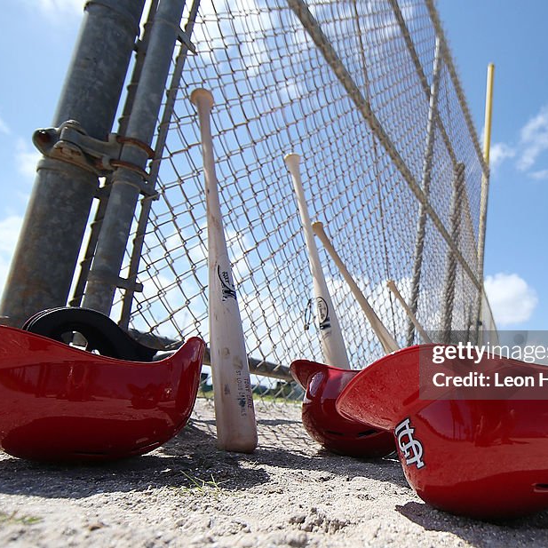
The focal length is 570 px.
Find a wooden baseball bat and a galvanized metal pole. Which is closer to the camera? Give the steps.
Wooden baseball bat: pixel (225, 314), depth ≈ 135.3 cm
Galvanized metal pole: pixel (425, 188), depth ≈ 378.5 cm
Compare the depths: 135.3 < 378.5
Closer: wooden baseball bat
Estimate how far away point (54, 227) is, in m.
1.37
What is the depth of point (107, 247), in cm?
141.5
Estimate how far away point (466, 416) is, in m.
0.89
